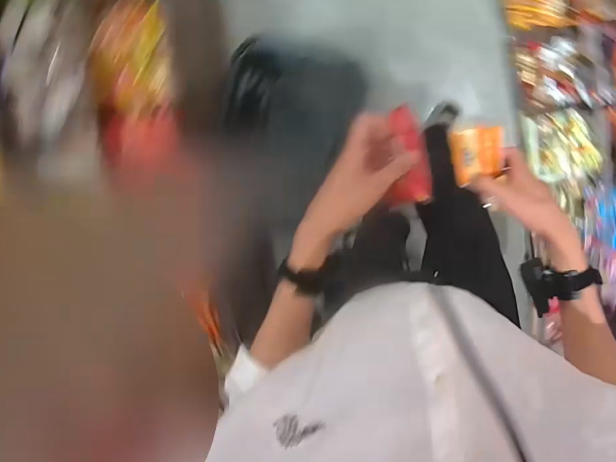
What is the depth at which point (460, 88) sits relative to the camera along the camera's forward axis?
133.3 cm

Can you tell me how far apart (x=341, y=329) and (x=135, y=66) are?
79.0 centimetres

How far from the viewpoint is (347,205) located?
462mm

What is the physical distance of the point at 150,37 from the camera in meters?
0.863

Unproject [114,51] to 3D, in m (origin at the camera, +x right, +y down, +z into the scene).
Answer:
(-0.462, -0.386, 0.806)

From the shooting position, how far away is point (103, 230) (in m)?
0.824

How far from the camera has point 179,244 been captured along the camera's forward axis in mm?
954

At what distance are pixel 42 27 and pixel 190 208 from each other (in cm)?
54.9

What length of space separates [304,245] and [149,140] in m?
0.601

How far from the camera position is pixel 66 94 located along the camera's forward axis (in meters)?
0.712

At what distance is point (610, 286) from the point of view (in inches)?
38.36

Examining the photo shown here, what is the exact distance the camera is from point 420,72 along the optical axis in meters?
1.300

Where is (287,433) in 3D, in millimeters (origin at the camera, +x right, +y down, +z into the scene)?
(-21, 160, 297)

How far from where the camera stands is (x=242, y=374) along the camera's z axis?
480mm

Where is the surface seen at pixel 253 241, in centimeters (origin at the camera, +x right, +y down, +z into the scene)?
(-16.7, 3.3, 125.4)
